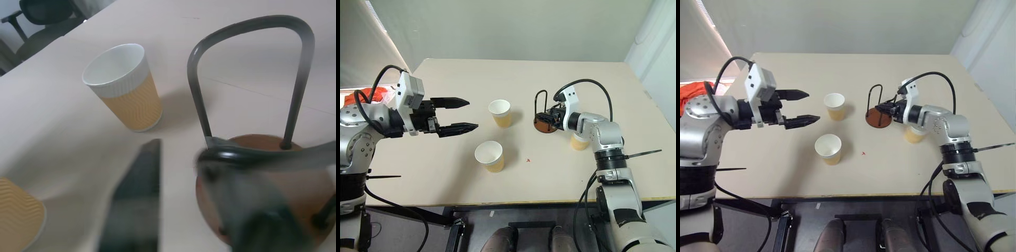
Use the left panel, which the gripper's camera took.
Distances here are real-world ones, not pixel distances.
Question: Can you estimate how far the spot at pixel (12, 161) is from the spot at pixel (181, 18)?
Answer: 42.9 centimetres

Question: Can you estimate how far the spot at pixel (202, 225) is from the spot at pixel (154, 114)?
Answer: 14.3 centimetres

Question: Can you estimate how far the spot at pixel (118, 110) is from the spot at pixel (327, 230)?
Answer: 22.0 centimetres

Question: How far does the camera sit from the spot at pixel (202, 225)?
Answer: 16.9 centimetres

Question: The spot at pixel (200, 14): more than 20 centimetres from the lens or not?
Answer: Yes

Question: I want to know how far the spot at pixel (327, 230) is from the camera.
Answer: 14.5 centimetres

